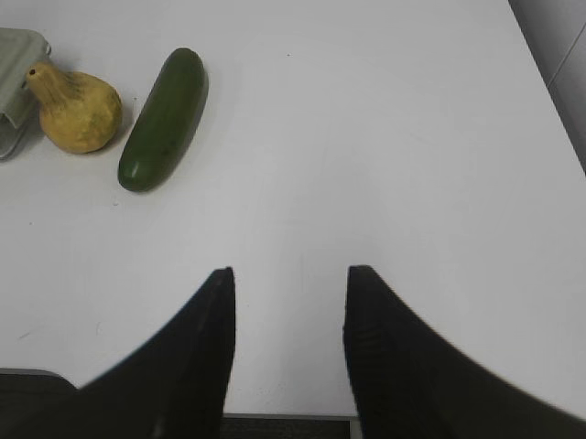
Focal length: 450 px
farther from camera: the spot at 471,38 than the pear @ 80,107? Yes
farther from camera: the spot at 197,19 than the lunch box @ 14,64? Yes
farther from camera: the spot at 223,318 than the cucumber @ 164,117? No
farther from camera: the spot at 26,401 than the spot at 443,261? No
